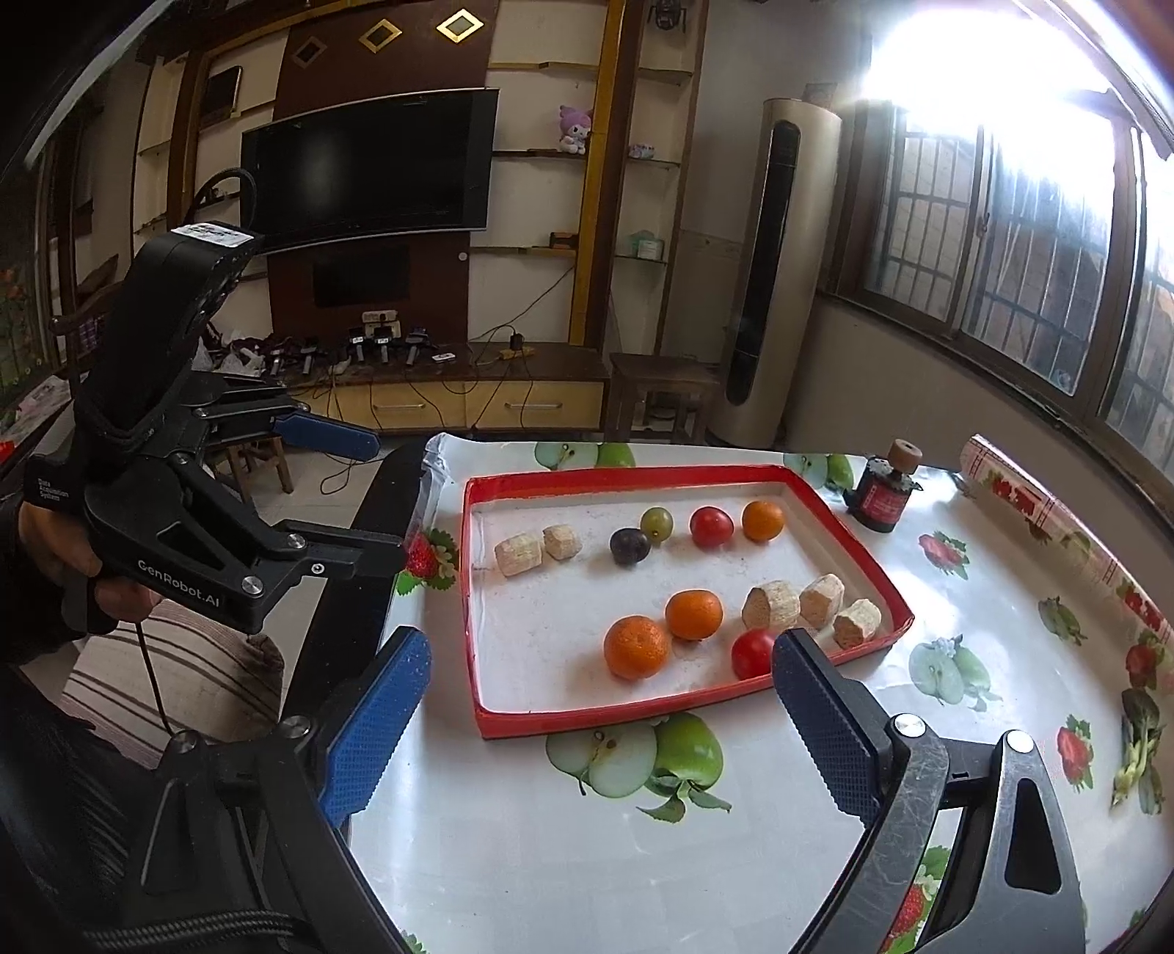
- Quick check: width of the orange located at 695,610?
- 3.5 centimetres
- What distance is there between the beige chunk located at 772,604 and the orange located at 695,610?
- 5.1 centimetres
